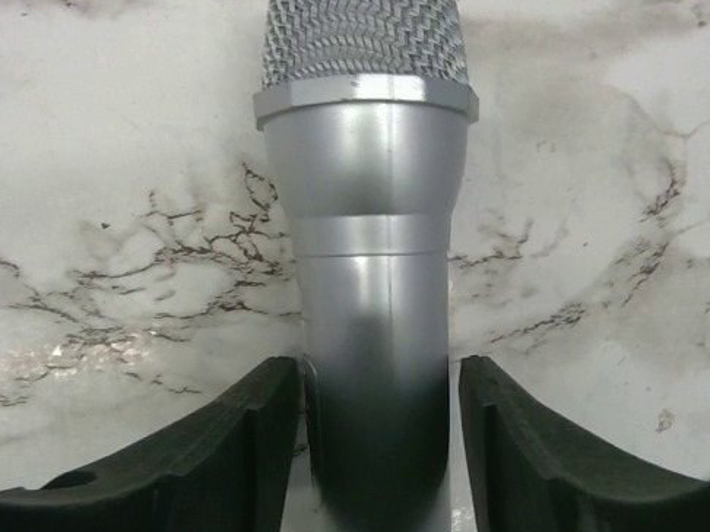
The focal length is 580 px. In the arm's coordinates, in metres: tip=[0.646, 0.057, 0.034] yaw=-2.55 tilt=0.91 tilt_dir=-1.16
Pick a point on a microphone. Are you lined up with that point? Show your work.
Microphone: at (370, 276)
Going straight down, the gripper lands at: (377, 369)
Offset right in the picture ≈ -0.006 m
Offset up in the picture ≈ 0.023 m
Picture right, in the arm's axes = (cos(yaw), sin(yaw)) = (cos(-2.55), sin(-2.55)) = (-0.830, -0.558)
Picture up, in the arm's axes = (-sin(yaw), cos(yaw)) = (0.558, -0.830)
Move = offset right · picture right + offset up · picture up = -0.006 · (-0.830, -0.558) + 0.023 · (0.558, -0.830) = (0.018, -0.016) m
Goal = tip + move = (0.646, 0.057) + (0.018, -0.016) = (0.664, 0.041) m
Distance to move = √(0.018² + (-0.016)²) = 0.024 m
Lined up (within 0.02 m)? 0.024 ≥ 0.02, so no
